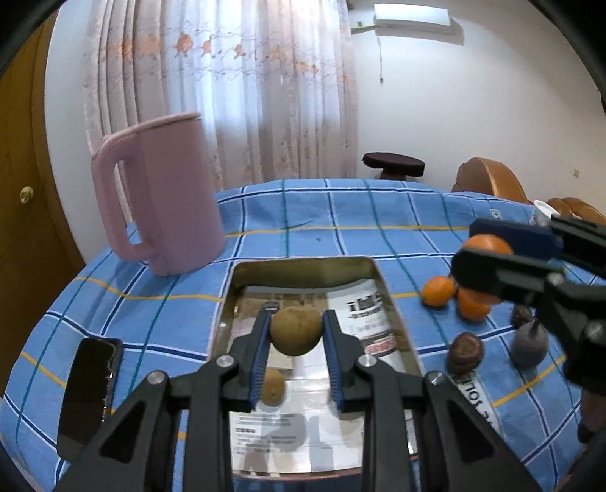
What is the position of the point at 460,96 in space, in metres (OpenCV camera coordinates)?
(1.686, -1.669, 1.473)

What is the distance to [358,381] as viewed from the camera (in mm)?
72

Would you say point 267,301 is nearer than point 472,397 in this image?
No

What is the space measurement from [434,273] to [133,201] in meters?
0.411

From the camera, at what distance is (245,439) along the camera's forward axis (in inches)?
5.05

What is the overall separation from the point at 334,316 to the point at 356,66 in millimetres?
2784

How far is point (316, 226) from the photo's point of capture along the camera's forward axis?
0.375m

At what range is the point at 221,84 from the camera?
2.809 ft

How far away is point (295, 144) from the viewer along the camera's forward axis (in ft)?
4.655

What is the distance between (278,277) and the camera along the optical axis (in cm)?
25.2

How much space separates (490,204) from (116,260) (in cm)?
73.7

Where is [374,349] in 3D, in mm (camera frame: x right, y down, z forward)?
(71, 83, 191)

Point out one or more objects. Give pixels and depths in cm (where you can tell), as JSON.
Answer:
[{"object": "grey pear-shaped fruit", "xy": [529, 343]}, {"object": "pink jug", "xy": [167, 193], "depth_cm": 24.6}, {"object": "dark brown fruit", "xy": [466, 350], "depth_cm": 15.3}, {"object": "metal tray", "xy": [389, 314], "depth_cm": 19.3}, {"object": "orange", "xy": [487, 244]}, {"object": "black phone", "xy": [91, 390]}]

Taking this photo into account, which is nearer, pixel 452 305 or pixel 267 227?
pixel 452 305

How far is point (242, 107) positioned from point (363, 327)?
1.201 metres

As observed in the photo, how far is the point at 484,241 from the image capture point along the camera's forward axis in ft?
0.269

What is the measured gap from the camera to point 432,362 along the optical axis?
0.566ft

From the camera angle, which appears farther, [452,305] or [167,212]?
[167,212]
